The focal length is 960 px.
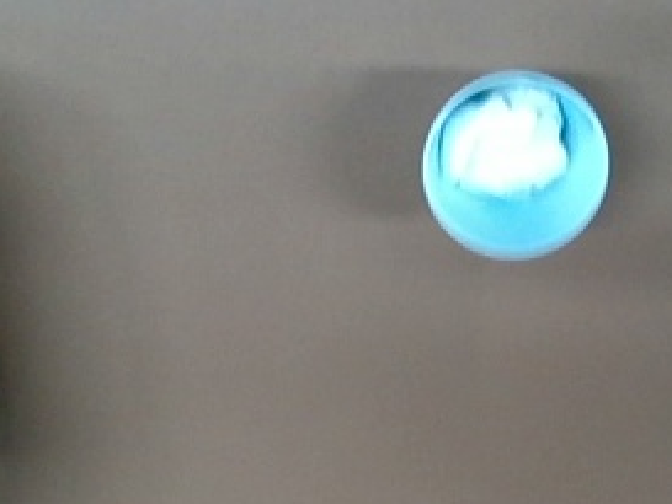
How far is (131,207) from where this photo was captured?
1.655 feet

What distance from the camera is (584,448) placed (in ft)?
1.710

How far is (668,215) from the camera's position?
47.5 cm

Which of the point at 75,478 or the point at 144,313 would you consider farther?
the point at 75,478

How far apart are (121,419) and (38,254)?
104 millimetres

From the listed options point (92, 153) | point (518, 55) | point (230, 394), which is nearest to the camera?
point (518, 55)

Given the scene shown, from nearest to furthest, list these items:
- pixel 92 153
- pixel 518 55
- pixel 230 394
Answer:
pixel 518 55 → pixel 92 153 → pixel 230 394

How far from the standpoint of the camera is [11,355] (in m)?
0.539

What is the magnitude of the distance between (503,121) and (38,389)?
300 millimetres

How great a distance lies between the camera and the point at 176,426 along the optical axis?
54.3 centimetres

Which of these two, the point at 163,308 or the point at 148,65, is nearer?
the point at 148,65

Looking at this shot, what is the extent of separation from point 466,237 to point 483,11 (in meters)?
0.111

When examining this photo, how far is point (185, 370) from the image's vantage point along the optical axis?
53.1 cm

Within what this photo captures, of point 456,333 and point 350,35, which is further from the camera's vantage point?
point 456,333

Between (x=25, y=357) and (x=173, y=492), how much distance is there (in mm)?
114

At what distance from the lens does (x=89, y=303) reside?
1.719 feet

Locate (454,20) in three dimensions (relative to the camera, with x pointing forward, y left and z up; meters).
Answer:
(0.458, -0.057, 0.111)

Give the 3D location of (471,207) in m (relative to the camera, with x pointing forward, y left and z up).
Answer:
(0.446, -0.064, 0.021)

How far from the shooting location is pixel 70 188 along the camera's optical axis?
1.654 feet

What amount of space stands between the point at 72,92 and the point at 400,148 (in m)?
0.166

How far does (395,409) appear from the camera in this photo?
0.526m

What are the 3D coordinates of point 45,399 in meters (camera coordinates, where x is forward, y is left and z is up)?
(0.546, 0.163, -0.083)

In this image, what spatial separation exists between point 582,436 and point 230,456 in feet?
0.652
